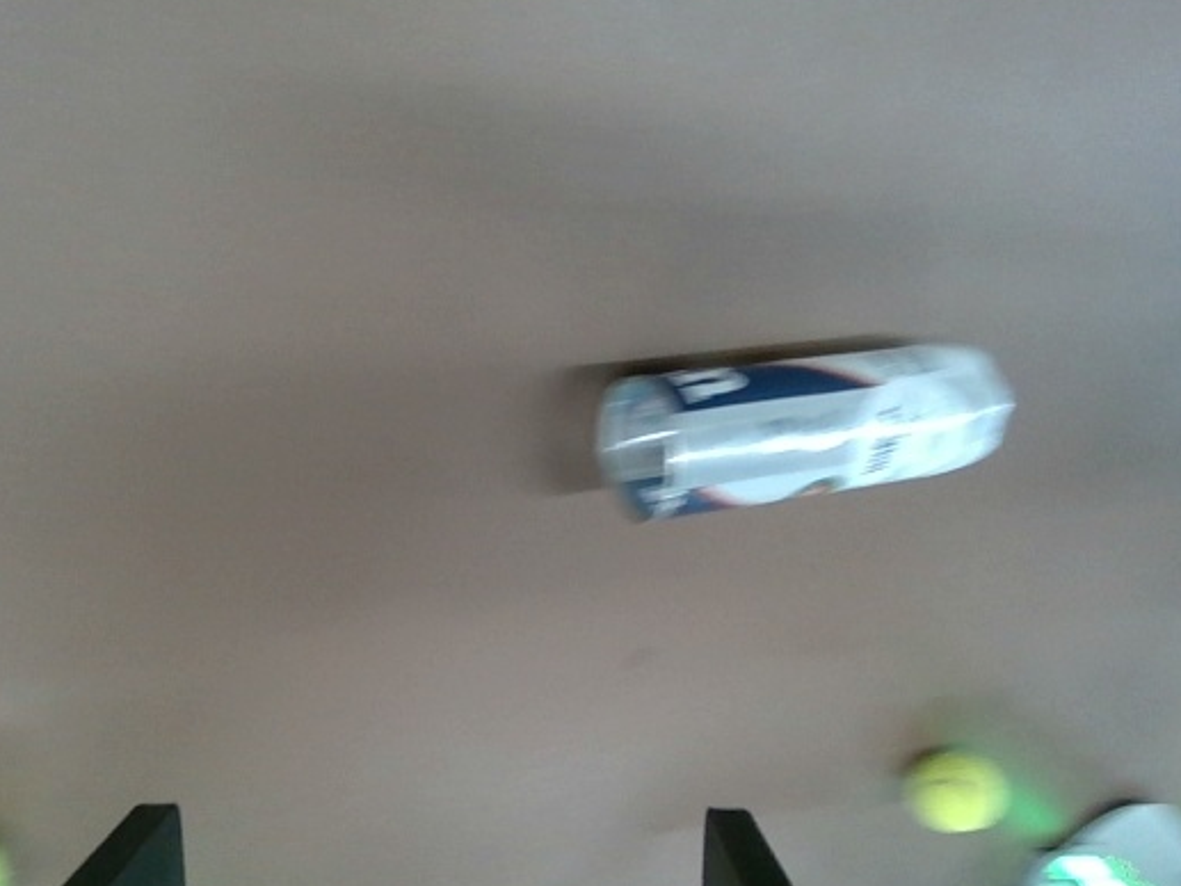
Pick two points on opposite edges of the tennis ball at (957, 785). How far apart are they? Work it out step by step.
Real size: about 6.5 cm
Opposite edges: (957, 752), (957, 832)
Size in pixels = 832 - 752 = 80 px
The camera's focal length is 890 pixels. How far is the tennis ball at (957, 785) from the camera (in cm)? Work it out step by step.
Depth = focal length * real size / size in pixels = 890 * 6.5 / 80 = 72.3 cm
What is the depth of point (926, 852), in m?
0.86
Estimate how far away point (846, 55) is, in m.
0.42
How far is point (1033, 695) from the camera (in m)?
0.78
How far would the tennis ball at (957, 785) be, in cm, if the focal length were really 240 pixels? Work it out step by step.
Depth = focal length * real size / size in pixels = 240 * 6.5 / 80 = 19.5 cm
